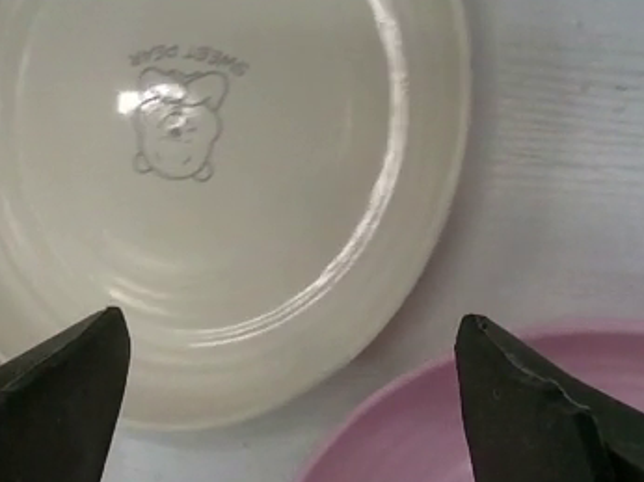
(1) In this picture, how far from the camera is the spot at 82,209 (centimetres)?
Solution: 25.6 centimetres
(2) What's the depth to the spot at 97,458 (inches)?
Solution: 5.1 inches
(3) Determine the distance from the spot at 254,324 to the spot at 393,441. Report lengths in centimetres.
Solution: 5.8 centimetres
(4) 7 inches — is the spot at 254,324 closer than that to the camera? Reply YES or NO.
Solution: NO
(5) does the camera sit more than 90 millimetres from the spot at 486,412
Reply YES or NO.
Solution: YES
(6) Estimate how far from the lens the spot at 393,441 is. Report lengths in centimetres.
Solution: 20.7 centimetres
